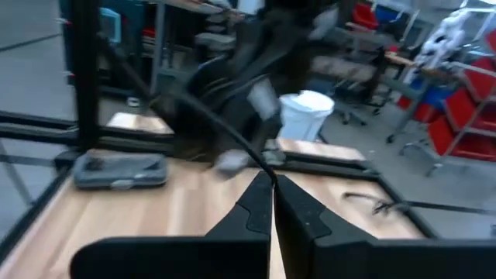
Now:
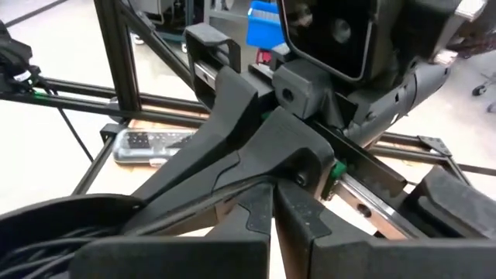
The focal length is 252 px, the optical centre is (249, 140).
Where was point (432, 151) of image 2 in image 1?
[365, 171]
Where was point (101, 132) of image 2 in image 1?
[56, 159]
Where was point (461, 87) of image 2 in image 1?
[378, 136]
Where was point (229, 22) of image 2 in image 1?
[176, 79]
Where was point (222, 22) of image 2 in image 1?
[167, 81]
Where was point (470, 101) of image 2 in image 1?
[386, 147]
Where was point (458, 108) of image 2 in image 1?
[379, 152]
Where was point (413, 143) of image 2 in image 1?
[350, 166]
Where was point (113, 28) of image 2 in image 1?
[85, 56]
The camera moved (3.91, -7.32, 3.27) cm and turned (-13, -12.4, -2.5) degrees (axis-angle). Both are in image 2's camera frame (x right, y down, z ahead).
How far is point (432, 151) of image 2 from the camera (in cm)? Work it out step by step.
In image 1: (365, 171)
Lens distortion: small
Corrected for the turn = (365, 171) rotated by (13, 12.4, 2.5) degrees = (439, 121)
Shift in y = 121 − 151 = -30 px
Pixels from centre = 121 − 140 = -19 px
Depth = (focal length × move down − pixels from centre × move ahead) / shift = (252 × (-7.32) − (-19) × 3.27) / (-30) = (-1844.64 − (-62.13)) / (-30) = -1782.51 / (-30) = 59.4 cm
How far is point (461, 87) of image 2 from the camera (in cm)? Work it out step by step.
In image 1: (378, 136)
Lens distortion: small
Corrected for the turn = (378, 136) rotated by (13, 12.4, 2.5) degrees = (464, 80)
Shift in y = 80 − 87 = -7 px, too small to triangulate
Depth ≈ 273.8 cm
